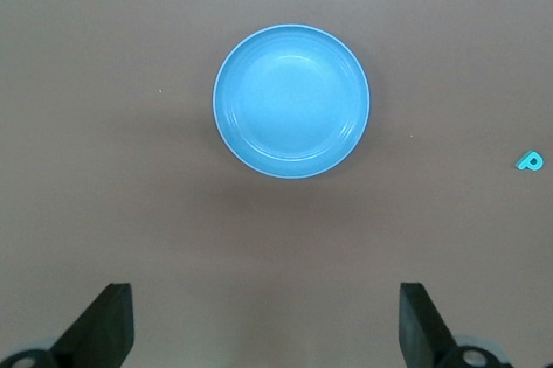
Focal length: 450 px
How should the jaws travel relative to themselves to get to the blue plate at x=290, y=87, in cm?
That's 0.3 cm to the right, 7.0 cm up and 42.7 cm forward.

